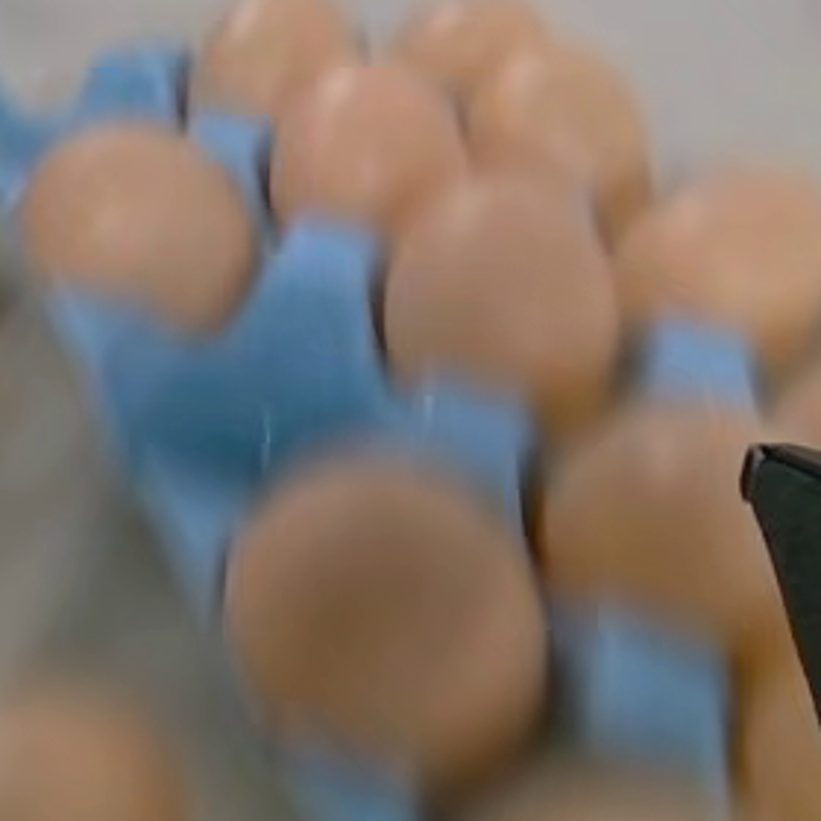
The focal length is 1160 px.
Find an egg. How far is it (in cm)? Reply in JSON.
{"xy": [385, 623], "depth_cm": 14.6}
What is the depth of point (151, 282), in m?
0.20
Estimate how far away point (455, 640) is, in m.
0.15
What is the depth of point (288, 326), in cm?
19.8
